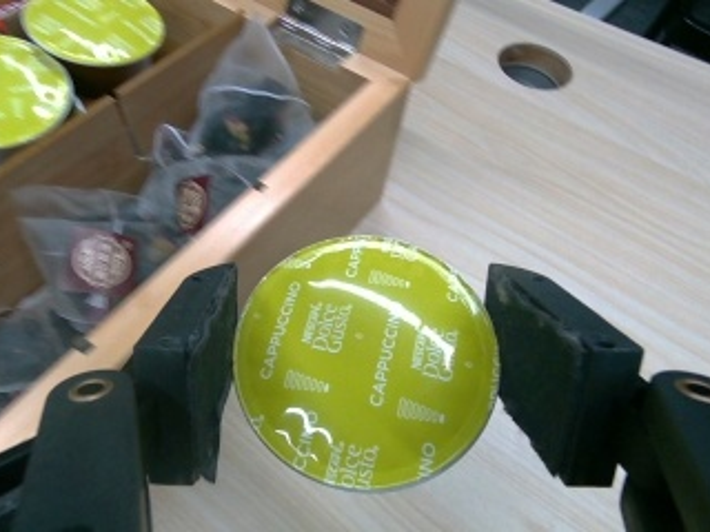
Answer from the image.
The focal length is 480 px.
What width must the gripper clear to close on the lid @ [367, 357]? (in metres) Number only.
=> 0.043
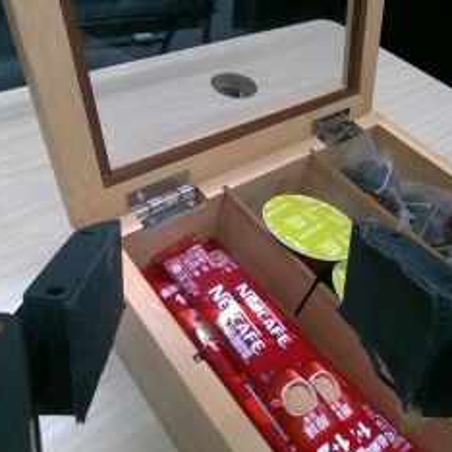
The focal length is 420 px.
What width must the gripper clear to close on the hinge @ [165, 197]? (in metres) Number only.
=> 0.020
